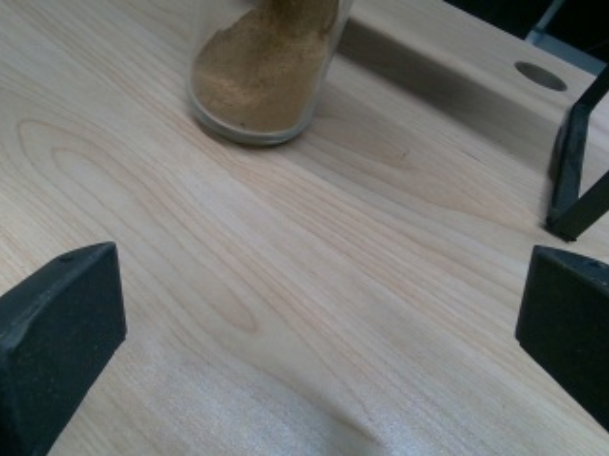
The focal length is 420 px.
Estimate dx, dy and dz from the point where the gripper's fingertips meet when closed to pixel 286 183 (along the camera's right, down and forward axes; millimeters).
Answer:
(-8, -20, 8)

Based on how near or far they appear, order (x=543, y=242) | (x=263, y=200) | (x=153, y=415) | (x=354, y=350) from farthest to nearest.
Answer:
(x=543, y=242)
(x=263, y=200)
(x=354, y=350)
(x=153, y=415)

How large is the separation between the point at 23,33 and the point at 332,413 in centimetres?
15.3

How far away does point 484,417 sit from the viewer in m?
0.089

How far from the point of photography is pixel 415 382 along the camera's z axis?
0.090 metres

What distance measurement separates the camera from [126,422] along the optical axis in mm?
68

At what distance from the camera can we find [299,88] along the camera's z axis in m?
0.116

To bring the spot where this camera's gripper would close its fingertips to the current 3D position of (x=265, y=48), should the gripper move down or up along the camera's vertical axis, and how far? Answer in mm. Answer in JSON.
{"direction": "up", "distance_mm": 53}

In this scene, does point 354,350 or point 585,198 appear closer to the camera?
point 354,350

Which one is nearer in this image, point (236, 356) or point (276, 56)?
point (236, 356)

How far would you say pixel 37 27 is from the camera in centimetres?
13.8

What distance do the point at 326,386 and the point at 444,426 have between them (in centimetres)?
2.5

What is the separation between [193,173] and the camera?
11.3 cm

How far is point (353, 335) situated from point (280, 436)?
2.8 cm

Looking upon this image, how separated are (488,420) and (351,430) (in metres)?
0.032

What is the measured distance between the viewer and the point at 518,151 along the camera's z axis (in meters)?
0.178

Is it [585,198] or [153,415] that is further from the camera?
[585,198]

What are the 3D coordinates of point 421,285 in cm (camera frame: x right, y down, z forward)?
(3.0, 1.5, 10.9)

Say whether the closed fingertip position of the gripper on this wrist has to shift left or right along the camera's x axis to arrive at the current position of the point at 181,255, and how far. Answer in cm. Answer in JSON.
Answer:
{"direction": "left", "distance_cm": 3.1}

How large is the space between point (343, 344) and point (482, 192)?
0.286 feet

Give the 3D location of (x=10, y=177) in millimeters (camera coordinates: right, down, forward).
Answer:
(-70, -12, 94)

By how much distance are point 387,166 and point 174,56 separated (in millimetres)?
88

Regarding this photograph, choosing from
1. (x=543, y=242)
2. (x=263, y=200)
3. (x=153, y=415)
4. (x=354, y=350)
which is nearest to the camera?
(x=153, y=415)

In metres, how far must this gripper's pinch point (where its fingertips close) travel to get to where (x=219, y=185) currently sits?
0.032

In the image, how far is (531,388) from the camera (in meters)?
0.098

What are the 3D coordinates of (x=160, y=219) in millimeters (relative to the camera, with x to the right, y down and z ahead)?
(-35, -2, 99)

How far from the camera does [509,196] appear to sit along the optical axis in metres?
0.151
